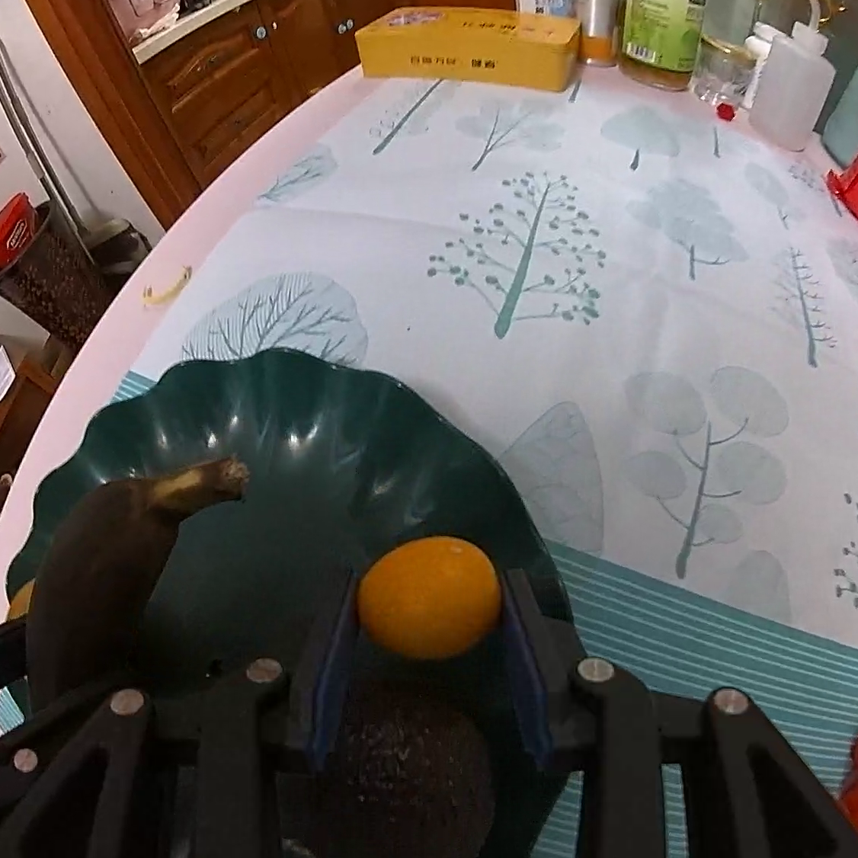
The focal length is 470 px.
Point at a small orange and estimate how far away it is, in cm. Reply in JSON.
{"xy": [431, 597], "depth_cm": 10.5}
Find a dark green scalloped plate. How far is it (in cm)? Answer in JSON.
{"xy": [359, 470], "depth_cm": 16.3}
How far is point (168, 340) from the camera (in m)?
0.214
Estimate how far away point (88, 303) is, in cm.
87.7
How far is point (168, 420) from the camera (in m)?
0.172
